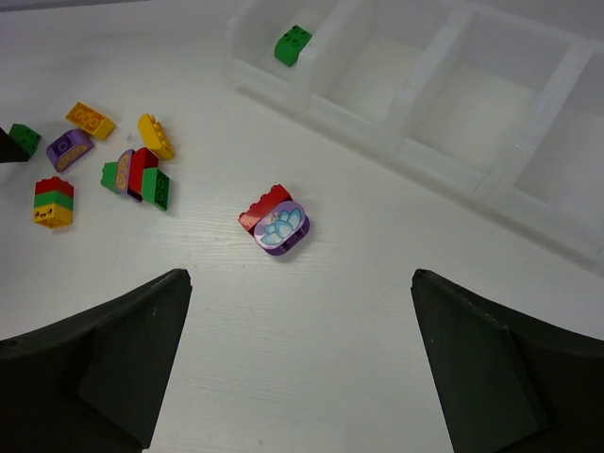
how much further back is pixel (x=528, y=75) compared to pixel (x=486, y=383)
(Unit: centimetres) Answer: 33.0 centimeters
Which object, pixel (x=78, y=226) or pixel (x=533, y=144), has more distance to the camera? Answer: pixel (x=78, y=226)
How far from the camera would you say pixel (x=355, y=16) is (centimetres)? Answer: 43.1 centimeters
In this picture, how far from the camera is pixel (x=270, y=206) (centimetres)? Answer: 41.4 centimeters
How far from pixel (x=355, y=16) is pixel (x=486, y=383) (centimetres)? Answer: 44.4 centimeters
